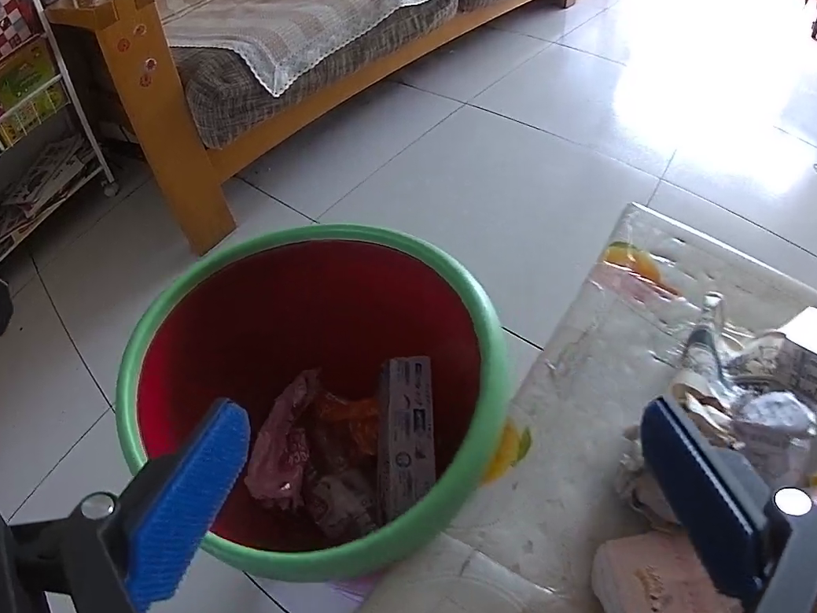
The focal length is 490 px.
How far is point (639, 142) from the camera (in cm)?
122.4
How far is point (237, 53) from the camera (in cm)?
81.2
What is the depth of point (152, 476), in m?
0.074
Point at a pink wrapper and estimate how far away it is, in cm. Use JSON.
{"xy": [285, 448], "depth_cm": 40.9}
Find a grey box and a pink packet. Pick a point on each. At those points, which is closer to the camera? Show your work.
Grey box: pixel (406, 429), depth ≈ 37.2 cm
Pink packet: pixel (662, 598), depth ≈ 16.5 cm
Depths: 16.5 < 37.2
Answer: pink packet
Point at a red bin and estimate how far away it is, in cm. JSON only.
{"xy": [312, 401], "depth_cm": 43.5}
